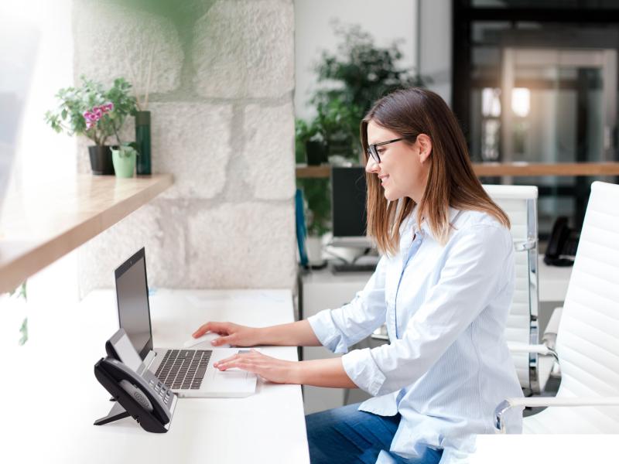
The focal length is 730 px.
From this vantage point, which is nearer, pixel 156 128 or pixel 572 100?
pixel 156 128

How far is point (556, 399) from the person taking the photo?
162cm

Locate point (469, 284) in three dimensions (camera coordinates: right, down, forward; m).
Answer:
(0.33, 0.11, 1.53)

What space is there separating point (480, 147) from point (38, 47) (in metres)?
4.80

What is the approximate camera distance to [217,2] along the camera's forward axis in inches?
97.6

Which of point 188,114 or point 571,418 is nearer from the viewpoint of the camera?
point 571,418

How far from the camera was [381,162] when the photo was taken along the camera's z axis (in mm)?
1687

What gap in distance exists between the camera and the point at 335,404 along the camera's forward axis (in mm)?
2877

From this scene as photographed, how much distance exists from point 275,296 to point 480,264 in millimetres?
1060

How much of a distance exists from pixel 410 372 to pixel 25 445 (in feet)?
2.49

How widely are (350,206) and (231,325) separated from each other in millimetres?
1184

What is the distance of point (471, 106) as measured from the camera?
5227 millimetres

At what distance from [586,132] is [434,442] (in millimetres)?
4270

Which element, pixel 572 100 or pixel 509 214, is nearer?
pixel 509 214

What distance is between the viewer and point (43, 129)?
2.52 metres

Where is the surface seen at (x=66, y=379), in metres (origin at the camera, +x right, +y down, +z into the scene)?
(-0.54, 0.33, 1.64)

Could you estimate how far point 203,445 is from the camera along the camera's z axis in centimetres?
130

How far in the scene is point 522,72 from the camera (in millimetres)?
5254

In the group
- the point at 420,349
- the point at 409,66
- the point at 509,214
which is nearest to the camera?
the point at 420,349

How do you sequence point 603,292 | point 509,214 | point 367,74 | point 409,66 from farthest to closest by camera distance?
1. point 409,66
2. point 367,74
3. point 509,214
4. point 603,292

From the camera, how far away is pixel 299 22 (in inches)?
204

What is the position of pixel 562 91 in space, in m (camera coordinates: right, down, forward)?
(1.83, -1.02, 5.29)

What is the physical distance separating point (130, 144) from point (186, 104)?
0.25 meters
